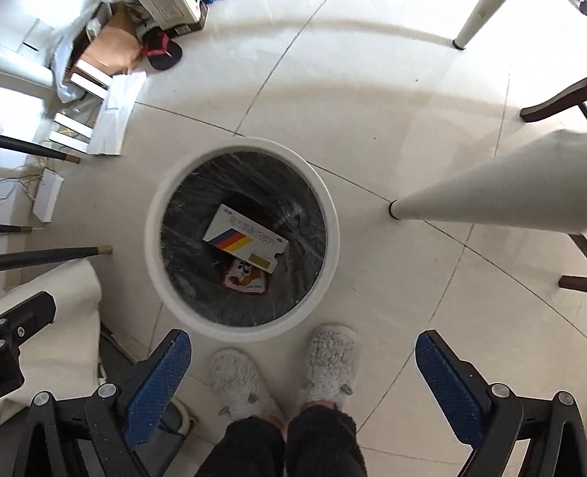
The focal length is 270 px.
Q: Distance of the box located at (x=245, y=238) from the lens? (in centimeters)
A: 47.7 cm
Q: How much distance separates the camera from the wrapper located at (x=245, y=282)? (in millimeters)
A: 479 mm
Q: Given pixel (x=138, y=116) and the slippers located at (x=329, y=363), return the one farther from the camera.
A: pixel (x=138, y=116)
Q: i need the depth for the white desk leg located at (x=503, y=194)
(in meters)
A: 0.173 m
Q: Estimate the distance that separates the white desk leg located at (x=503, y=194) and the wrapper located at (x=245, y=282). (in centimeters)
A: 41.7 cm
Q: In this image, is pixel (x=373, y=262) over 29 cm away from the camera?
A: yes
